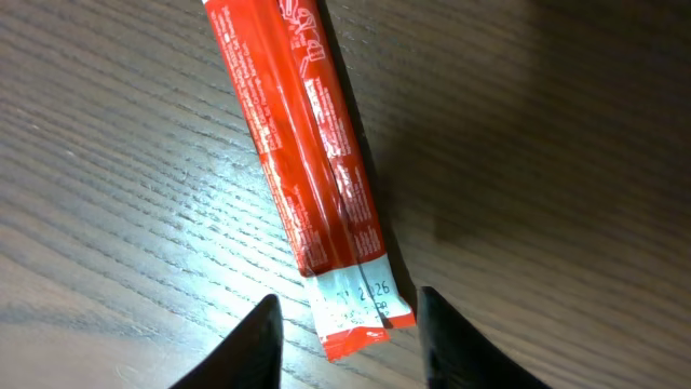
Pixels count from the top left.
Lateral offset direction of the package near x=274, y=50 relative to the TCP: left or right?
Easy: left.
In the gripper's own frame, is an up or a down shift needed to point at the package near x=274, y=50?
Shift up.
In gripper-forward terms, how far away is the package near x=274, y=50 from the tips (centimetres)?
I'd say 2.8 centimetres.
